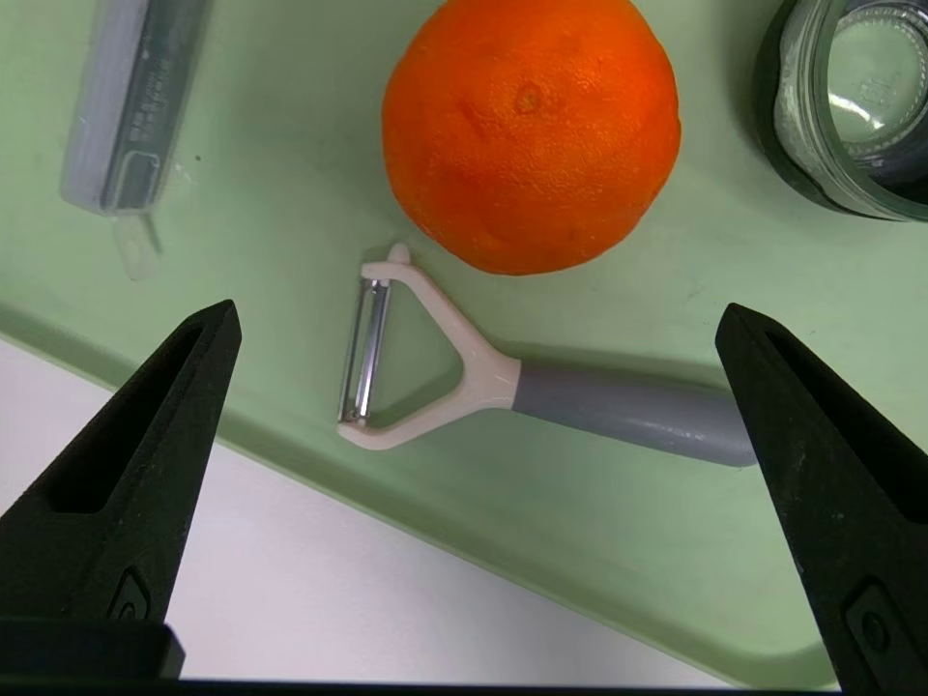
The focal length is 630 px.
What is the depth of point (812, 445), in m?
0.087
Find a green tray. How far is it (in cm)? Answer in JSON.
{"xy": [624, 528], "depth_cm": 22.9}
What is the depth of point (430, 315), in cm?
21.5
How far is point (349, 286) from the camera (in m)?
0.217
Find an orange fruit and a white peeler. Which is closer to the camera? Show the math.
Orange fruit: at (530, 104), depth ~ 12.8 cm
White peeler: at (663, 414), depth ~ 19.7 cm
Depths: 12.8 < 19.7
Closer to the camera: orange fruit
